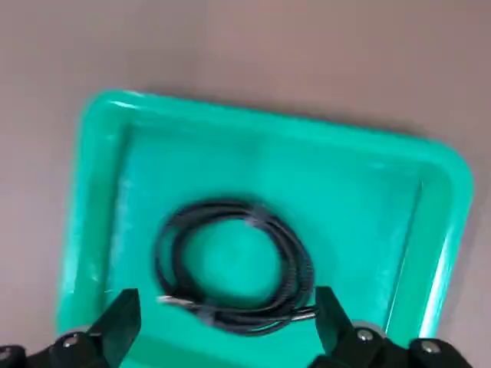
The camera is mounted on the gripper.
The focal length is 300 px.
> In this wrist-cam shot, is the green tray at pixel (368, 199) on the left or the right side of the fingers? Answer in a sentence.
Aligning the TCP with the green tray at pixel (368, 199) requires a shift to the right.
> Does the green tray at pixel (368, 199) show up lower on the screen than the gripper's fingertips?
No.
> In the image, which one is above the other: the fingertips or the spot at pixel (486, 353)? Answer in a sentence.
The fingertips appear above the spot at pixel (486, 353) in the image.
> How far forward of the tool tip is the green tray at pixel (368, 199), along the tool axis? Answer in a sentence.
Ignoring sideways offset, the green tray at pixel (368, 199) is ahead of the fingertips along the approach axis by 118 mm.
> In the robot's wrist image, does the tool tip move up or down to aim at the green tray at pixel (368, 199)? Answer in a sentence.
In the wrist camera frame, the gripper points at the green tray at pixel (368, 199) by going up.
